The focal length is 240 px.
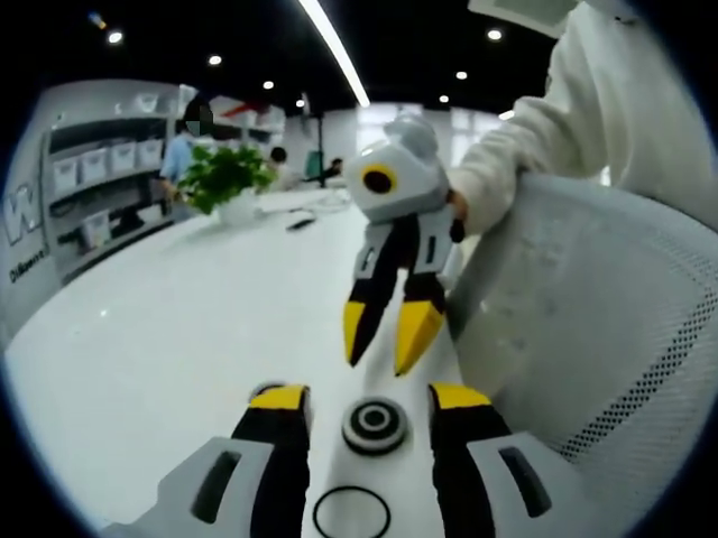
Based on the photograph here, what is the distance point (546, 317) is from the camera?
0.149 m

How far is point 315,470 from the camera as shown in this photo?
111 millimetres

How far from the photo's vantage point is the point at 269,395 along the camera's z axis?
0.300ft

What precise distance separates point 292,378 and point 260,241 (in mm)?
446

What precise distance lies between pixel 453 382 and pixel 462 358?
2.56 inches

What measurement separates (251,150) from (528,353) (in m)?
0.873

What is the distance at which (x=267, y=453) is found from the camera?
0.054 metres

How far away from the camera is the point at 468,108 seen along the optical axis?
391.8cm

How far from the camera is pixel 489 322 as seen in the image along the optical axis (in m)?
0.220

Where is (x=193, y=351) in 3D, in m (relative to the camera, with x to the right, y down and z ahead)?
(-0.184, 0.082, 0.199)

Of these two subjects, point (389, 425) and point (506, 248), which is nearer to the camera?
point (389, 425)

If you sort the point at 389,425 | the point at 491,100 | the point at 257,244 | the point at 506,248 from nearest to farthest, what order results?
the point at 389,425 < the point at 506,248 < the point at 257,244 < the point at 491,100

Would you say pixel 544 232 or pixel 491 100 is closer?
pixel 544 232

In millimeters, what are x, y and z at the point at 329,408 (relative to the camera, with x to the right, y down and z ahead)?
(-27, 100, 158)

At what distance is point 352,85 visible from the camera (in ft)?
10.379

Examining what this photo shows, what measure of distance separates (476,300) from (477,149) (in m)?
0.186

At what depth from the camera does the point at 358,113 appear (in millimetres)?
4267
